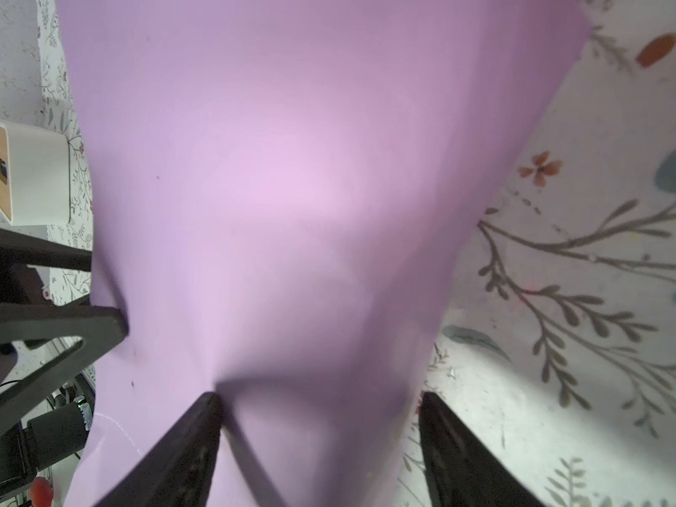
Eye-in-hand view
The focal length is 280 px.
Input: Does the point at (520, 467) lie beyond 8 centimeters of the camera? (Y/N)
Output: Y.
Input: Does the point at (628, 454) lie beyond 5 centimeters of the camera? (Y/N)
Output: Y.
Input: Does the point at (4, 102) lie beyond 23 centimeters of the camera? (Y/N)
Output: Y.
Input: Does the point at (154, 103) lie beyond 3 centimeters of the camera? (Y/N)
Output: Y.
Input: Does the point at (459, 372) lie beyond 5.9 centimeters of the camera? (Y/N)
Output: Y.
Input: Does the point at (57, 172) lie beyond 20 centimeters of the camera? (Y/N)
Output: Y.
